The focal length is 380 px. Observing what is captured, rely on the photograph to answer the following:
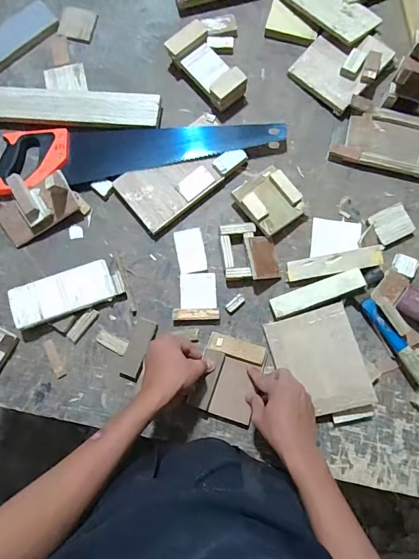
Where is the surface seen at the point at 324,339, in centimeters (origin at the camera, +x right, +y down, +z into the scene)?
(18.4, 9.5, 61.1)

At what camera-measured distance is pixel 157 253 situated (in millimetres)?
674

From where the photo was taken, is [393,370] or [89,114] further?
[89,114]

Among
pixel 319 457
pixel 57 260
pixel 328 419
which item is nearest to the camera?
pixel 319 457

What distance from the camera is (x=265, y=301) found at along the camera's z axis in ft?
2.17

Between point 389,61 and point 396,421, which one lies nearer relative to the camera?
point 396,421

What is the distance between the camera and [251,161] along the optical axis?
0.71 m

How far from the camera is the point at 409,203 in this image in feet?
2.26

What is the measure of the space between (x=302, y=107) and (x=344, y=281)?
34.5 centimetres

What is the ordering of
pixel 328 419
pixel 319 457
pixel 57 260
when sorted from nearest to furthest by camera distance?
1. pixel 319 457
2. pixel 328 419
3. pixel 57 260

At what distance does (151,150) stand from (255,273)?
0.999 ft

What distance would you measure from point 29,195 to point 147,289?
0.803 feet

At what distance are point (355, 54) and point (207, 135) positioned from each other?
0.30 meters

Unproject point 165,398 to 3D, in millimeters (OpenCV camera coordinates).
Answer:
(-56, 152, 488)

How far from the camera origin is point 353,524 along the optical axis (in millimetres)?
435

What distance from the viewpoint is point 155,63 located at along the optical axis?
742 mm

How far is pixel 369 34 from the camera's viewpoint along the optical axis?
2.372ft

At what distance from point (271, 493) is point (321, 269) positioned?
13.83 inches

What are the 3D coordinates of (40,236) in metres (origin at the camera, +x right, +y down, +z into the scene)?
(-0.299, -0.076, 0.678)

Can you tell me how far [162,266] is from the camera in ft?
2.19

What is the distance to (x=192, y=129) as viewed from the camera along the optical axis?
2.327 ft

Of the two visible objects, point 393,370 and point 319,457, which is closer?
point 319,457

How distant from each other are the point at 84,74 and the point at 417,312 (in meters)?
0.73
